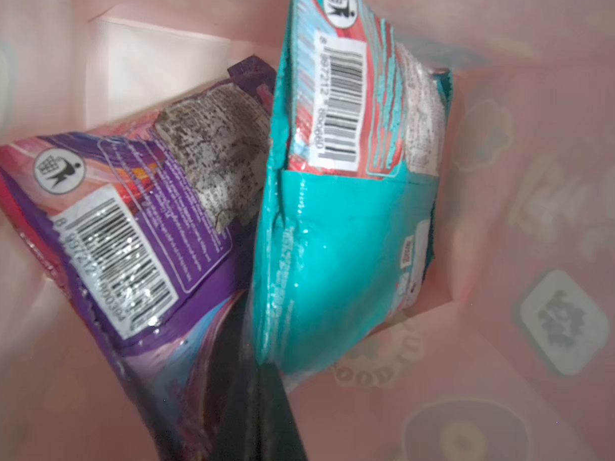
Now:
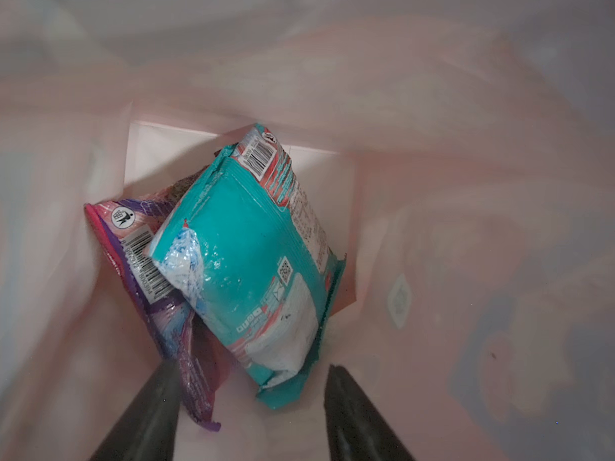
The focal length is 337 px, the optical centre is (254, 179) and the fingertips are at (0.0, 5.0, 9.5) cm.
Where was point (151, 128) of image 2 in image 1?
[126, 28]
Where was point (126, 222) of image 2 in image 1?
[66, 181]
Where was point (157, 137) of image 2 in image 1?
[139, 45]
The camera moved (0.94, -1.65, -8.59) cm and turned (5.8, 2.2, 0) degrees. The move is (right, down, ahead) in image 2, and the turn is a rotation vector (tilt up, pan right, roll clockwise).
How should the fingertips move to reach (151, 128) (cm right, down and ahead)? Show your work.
In image 1: (126, 28)
Lens distortion: small
Without the rotation = (126, 28) rotated by (-5.8, -2.2, 0) degrees = (116, 65)
Shift in y = 65 − 128 = -63 px
Pixels from centre = 65 − 179 = -114 px
Depth = (focal length × move down − pixels from centre × move ahead) / shift = (337 × (-1.65) − (-114) × (-8.59)) / (-63) = (-556.05 − 979.26) / (-63) = -1535.31 / (-63) = 24.4 cm
Right of the camera ≈ -7.5 cm
Down from the camera ≈ -3.5 cm
Offset = (right, down, depth) − fingertips = (-7.5, -3.5, 24.4) − (0.0, 5.0, 9.5) = (-7.5, -8.5, 14.9) cm
Between the fingers? no
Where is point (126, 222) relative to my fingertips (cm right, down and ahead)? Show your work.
In image 1: (66, 181)
Lens distortion: small
Without the rotation = (66, 181) rotated by (-5.8, -2.2, 0) degrees = (47, 216)
Shift in x = 47 − 126 = -79 px
Pixels from centre = 47 − 254 = -207 px
Depth = (focal length × move right − pixels from centre × move ahead) / shift = (337 × 0.94 − (-207) × (-8.59)) / (-79) = (316.78 − 1778.13) / (-79) = -1461.35 / (-79) = 18.5 cm
Right of the camera ≈ -7.0 cm
Down from the camera ≈ 2.2 cm
Offset = (right, down, depth) − fingertips = (-7.0, 2.2, 18.5) − (0.0, 5.0, 9.5) = (-7.0, -2.8, 9.0) cm
Between the fingers? no
